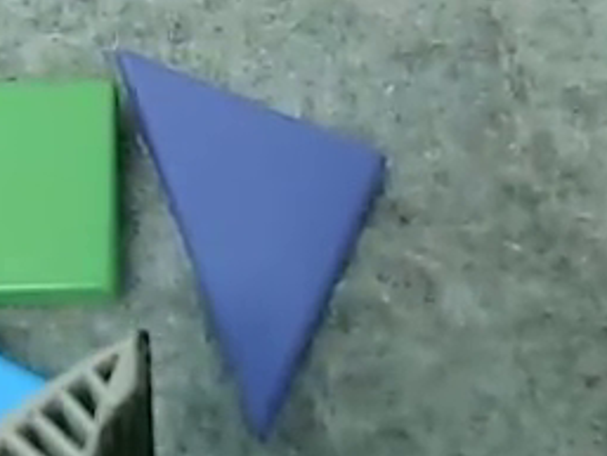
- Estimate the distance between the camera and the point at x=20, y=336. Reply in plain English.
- From the lens, the point at x=20, y=336 is about 16.1 cm away.
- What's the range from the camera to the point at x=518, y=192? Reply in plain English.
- Relative to the camera, the point at x=518, y=192 sits at a depth of 18.1 cm.
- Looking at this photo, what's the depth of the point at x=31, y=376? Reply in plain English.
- The camera is separated from the point at x=31, y=376 by 14.9 cm.
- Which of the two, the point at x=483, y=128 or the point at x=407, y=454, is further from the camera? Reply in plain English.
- Comparing how far the point at x=483, y=128 and the point at x=407, y=454 are from the camera, the farther is the point at x=483, y=128.
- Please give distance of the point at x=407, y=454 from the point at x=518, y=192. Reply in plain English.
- The point at x=518, y=192 lies at a distance from the point at x=407, y=454 of about 4.9 cm.
